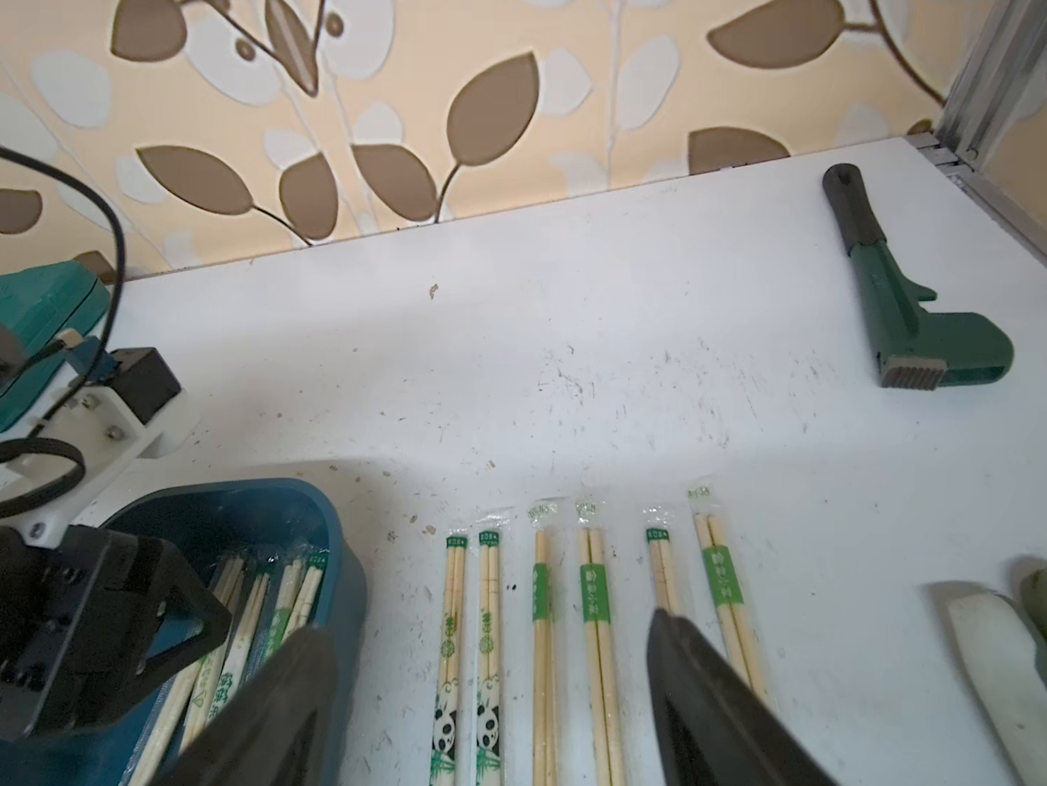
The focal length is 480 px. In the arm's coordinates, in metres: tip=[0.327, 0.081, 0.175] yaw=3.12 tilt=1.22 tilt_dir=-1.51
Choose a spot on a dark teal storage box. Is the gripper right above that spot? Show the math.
Dark teal storage box: pixel (53, 777)
Spot straight below the gripper: (567, 767)
Offset right in the picture ≈ -0.256 m
Offset up in the picture ≈ -0.003 m
Picture right, in the arm's axes = (cos(yaw), sin(yaw)) = (cos(3.12), sin(3.12)) = (-1.000, 0.022)
Picture up, in the arm's axes = (-sin(yaw), cos(yaw)) = (-0.022, -1.000)
Move = offset right × picture right + offset up × picture up = -0.256 × (-1.000, 0.022) + (-0.003) × (-0.022, -1.000) = (0.256, -0.003) m
Target = tip + move = (0.327, 0.081) + (0.256, -0.003) = (0.583, 0.078) m
Length of the move = √(0.256² + (-0.003)²) = 0.256 m
Lined up (within 0.02 m)? 0.256 ≥ 0.02, so no
